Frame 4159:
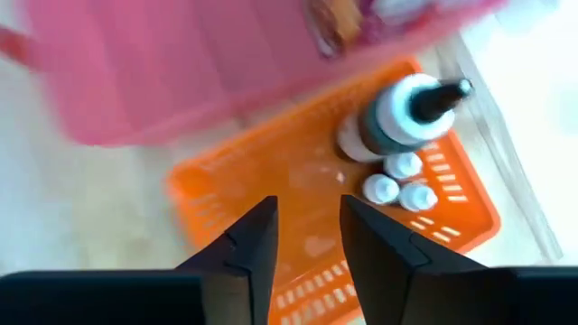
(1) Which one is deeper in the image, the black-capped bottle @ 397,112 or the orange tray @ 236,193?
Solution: The orange tray lies farther out.
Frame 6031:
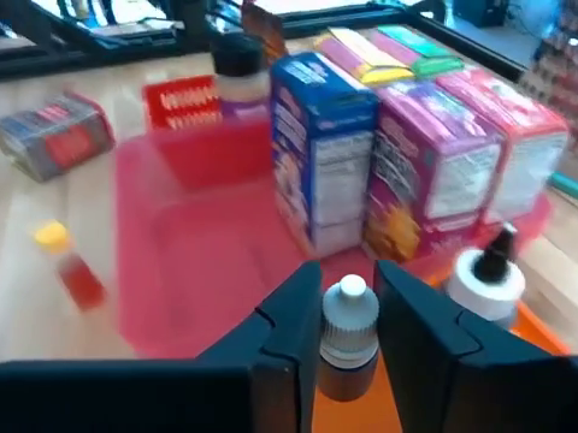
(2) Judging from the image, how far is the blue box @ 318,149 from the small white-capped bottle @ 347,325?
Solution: Looks like 14 cm.
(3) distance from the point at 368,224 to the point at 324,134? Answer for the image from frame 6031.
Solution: About 8 cm, straight-line.
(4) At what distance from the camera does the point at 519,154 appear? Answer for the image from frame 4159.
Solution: Its depth is about 23 cm.
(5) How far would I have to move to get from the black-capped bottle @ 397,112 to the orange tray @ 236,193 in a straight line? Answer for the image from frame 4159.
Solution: Estimated: 13 cm.
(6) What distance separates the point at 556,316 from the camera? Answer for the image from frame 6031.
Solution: I'd estimate 25 cm.
